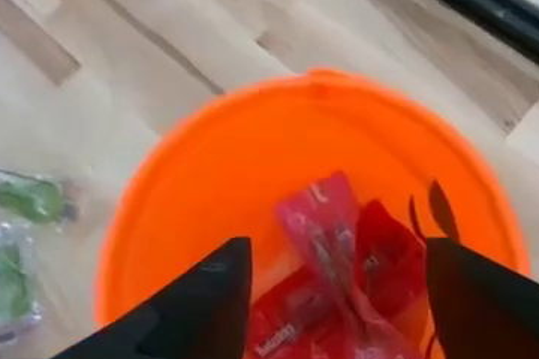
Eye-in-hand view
[request] Quick check: is the pink packet @ 318,211 more than 30 cm away from the fingertips on the gripper, as the crow flies? True or false?
[reply] False
[request] What is the camera-frame offset (left/right, up/down, forward/back) of the pink packet @ 318,211 relative to the red packet @ 391,256? Give it in centimeters.
[reply] left: 3.8, up: 2.3 and back: 0.2
